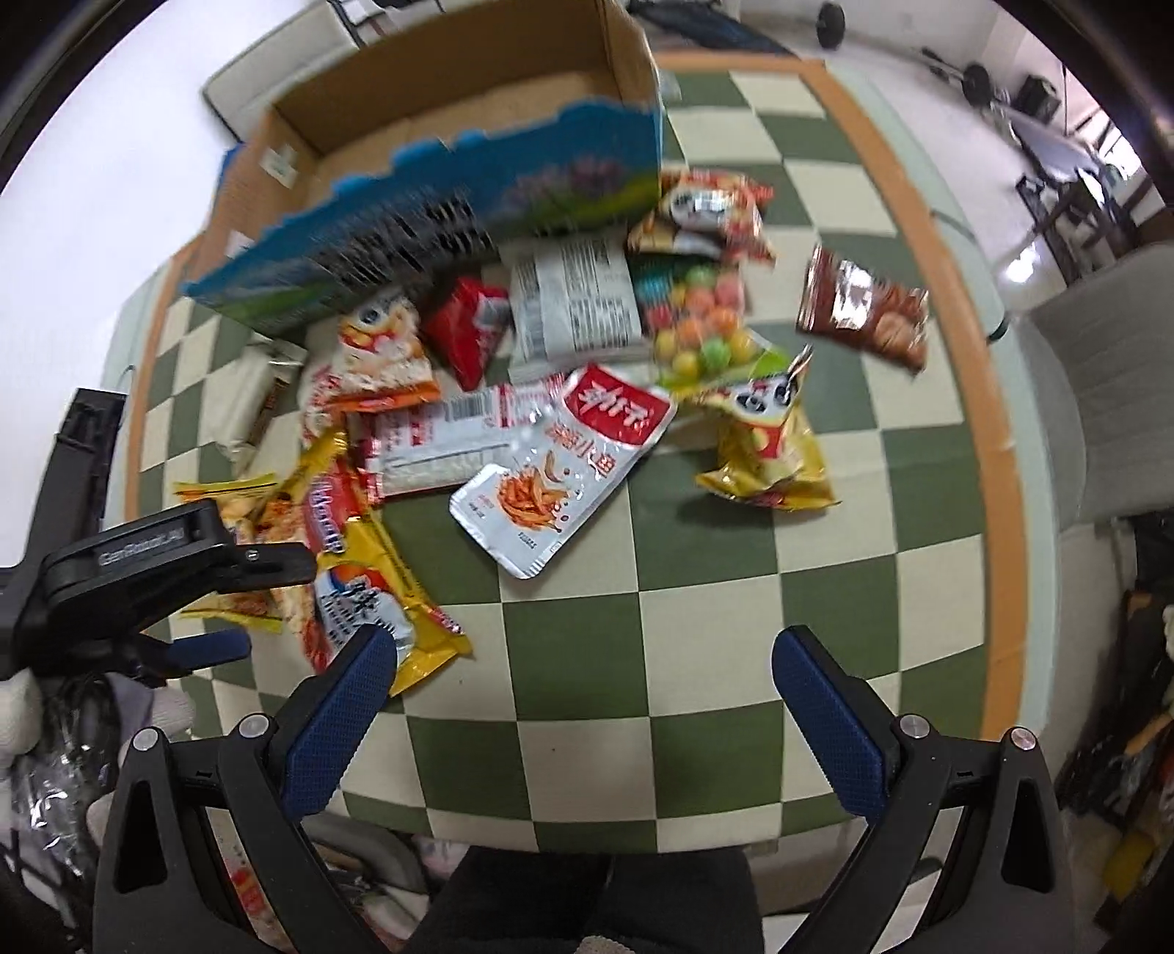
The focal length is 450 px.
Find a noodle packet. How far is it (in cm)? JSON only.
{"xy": [523, 508], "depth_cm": 23.0}
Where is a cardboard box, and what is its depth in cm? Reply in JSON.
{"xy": [486, 124], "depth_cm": 28.9}
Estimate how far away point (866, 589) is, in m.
0.217
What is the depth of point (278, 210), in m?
0.280
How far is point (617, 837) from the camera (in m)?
0.222
